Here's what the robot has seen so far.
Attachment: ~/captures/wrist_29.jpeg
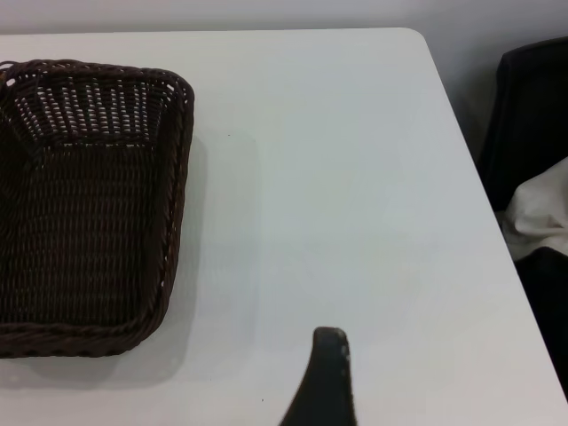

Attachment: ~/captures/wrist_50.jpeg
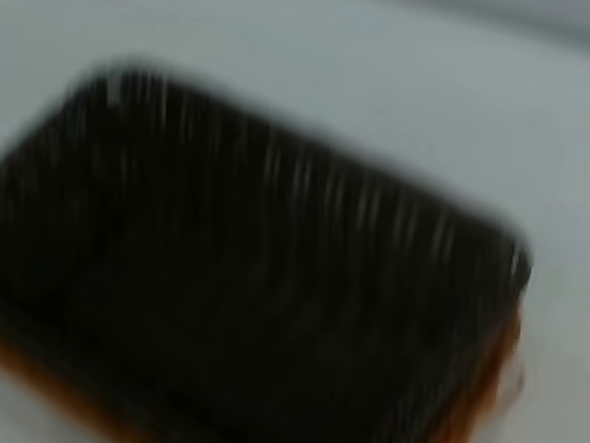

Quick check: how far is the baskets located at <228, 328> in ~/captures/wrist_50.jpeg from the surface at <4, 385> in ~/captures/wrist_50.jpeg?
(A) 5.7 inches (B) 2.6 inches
A
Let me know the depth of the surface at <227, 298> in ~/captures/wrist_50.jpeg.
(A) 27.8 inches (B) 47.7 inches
A
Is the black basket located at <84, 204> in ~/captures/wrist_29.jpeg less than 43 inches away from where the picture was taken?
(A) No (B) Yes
B
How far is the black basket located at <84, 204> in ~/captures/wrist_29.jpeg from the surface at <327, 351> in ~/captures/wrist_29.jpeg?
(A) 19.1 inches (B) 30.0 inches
A
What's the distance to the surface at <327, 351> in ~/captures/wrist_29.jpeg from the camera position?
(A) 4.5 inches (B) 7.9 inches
A
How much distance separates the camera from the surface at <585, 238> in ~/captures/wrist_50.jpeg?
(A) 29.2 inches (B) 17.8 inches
A
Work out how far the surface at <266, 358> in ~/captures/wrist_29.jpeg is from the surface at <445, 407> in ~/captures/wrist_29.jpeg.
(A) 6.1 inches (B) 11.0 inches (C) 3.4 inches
A
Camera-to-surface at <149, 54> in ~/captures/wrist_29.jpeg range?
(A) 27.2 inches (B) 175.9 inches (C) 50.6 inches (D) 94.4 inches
A
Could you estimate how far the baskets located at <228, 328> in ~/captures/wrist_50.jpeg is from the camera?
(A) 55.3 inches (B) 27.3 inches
B
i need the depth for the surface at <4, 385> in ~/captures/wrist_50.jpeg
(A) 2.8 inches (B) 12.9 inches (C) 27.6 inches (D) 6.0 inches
C
